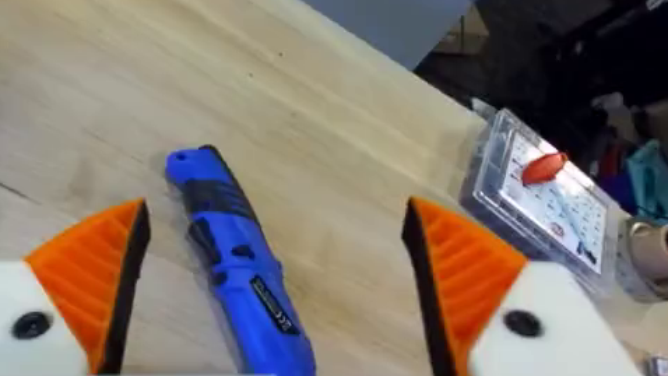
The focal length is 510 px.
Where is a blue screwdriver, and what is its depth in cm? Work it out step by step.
Location: (242, 273)
Endpoints: (213, 291), (281, 264)
Size in pixels = √((281 - 213)² + (291 - 264)²) = 73 px
Physical size ≈ 5.3 cm
Distance = focal length × physical size / size in pixels = 510 × 5.3 / 73 = 37.0 cm
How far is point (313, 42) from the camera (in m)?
0.528
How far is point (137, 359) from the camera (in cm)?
34.9
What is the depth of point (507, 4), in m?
2.358
